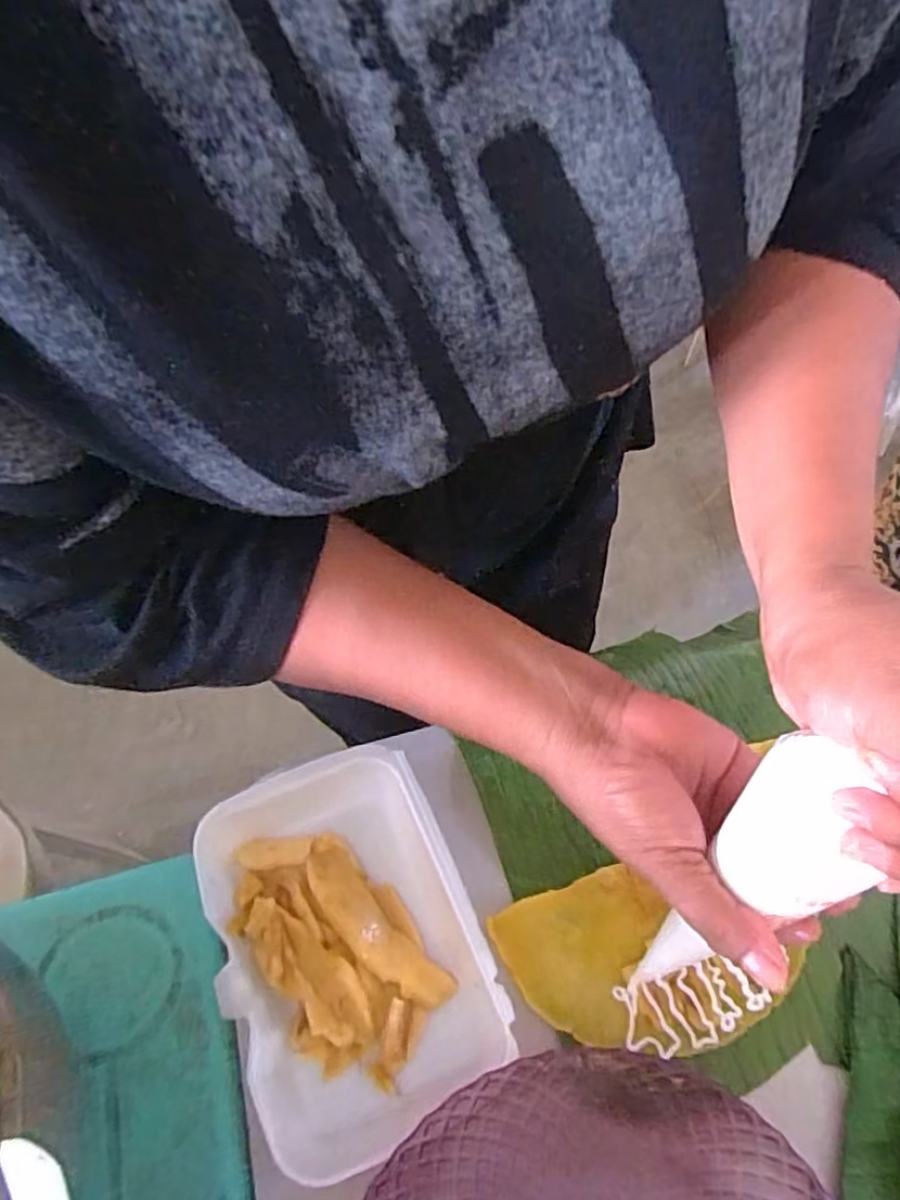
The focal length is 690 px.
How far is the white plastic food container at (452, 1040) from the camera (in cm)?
33.5
